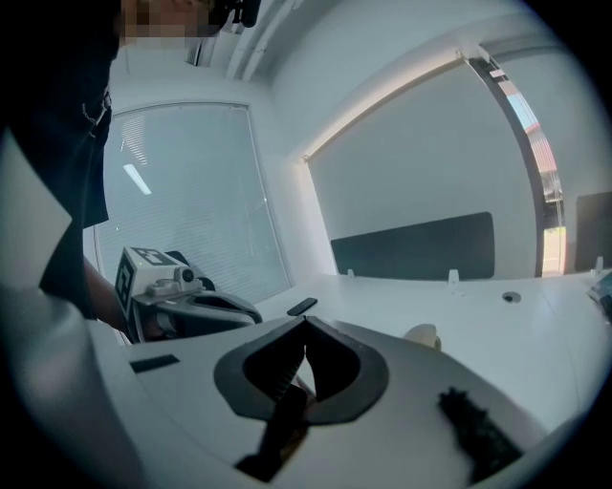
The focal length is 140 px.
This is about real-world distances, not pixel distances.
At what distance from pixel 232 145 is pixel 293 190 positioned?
0.575m

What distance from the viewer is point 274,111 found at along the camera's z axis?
42.66 inches

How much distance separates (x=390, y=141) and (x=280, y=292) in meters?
1.139

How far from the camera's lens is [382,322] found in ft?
1.291

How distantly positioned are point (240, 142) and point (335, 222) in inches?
37.41

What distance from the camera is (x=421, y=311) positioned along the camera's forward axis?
0.362 meters

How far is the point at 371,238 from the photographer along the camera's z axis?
0.672 metres

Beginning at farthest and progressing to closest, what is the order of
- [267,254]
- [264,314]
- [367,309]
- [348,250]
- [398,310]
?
[267,254] → [348,250] → [264,314] → [367,309] → [398,310]

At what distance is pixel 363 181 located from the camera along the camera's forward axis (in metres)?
0.812

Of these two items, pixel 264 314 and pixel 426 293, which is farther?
pixel 264 314

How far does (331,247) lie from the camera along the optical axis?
3.019 feet

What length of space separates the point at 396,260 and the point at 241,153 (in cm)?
119.9

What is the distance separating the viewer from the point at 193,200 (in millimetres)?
726

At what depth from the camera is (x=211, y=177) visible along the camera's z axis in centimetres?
79.5

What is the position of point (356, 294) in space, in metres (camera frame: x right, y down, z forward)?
(0.227, 0.236, 0.623)

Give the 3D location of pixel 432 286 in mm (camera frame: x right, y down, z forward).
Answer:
(498, 169, 452)

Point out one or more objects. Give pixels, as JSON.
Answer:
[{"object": "glasses case", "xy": [421, 334]}]

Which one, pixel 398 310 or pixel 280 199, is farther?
pixel 280 199
